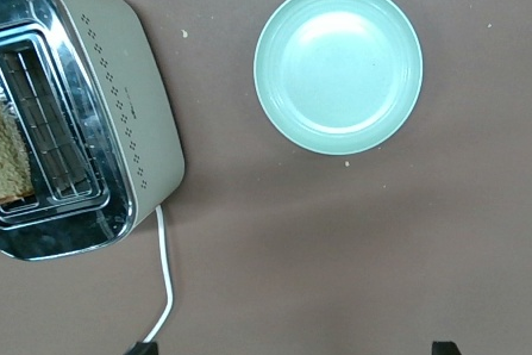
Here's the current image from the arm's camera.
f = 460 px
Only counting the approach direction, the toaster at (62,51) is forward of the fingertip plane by 23.1 centimeters.
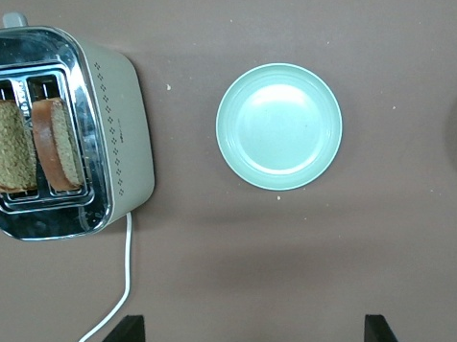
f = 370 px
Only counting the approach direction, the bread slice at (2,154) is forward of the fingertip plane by 26.0 centimeters.
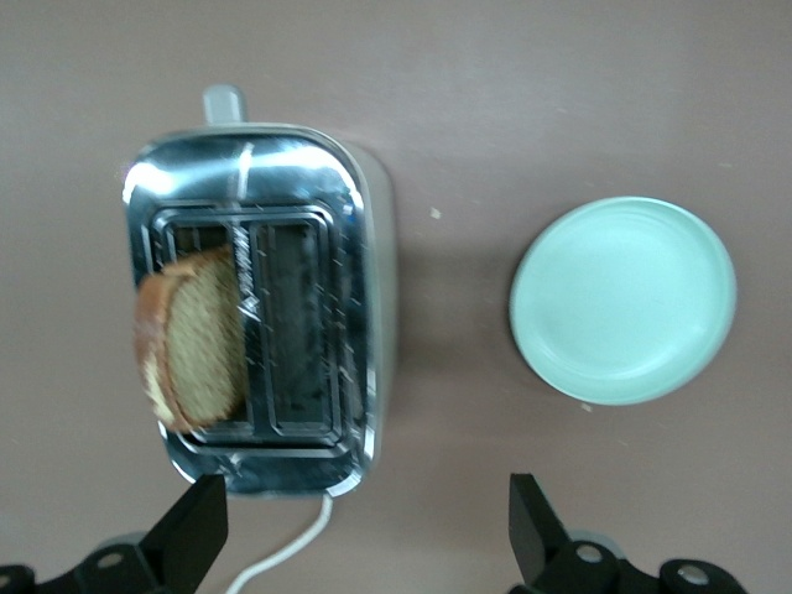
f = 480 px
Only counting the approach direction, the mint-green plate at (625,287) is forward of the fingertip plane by 29.8 centimeters.
